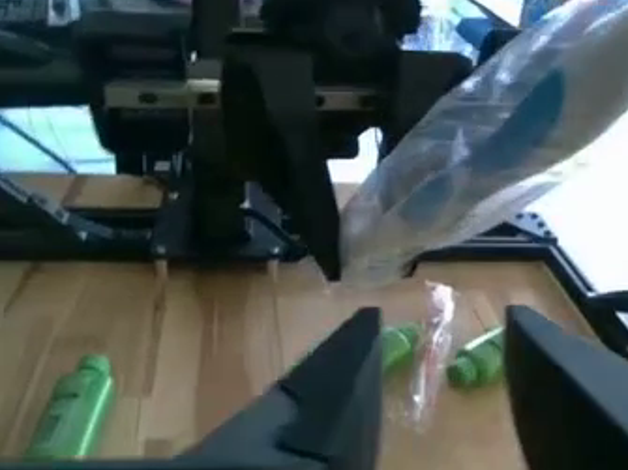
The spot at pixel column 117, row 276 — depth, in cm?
60.5 centimetres
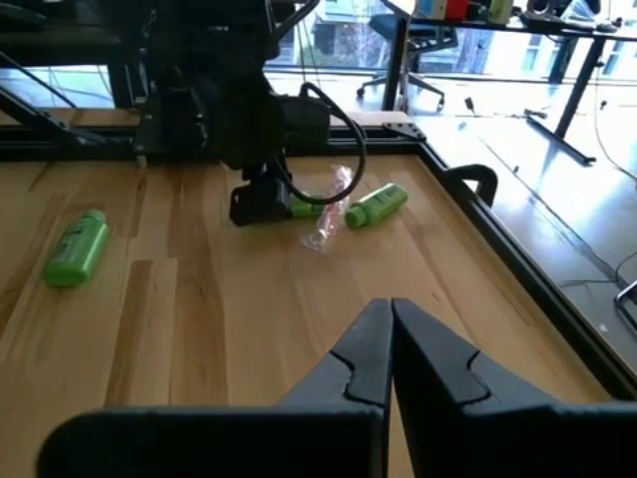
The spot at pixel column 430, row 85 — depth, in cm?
337.3 centimetres
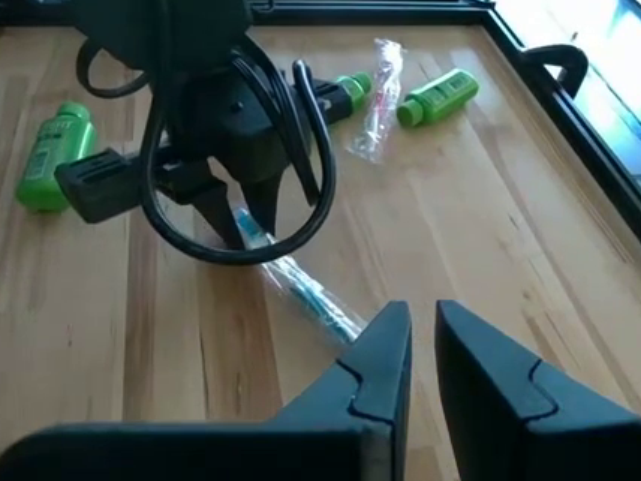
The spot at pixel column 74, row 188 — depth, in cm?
27.3 centimetres
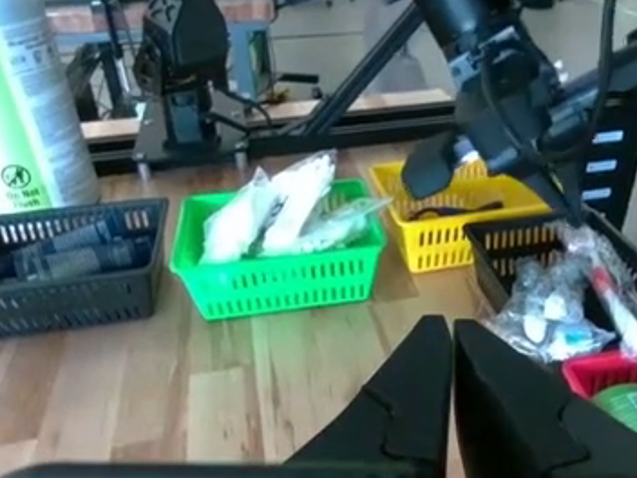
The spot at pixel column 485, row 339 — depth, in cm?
9.2 centimetres
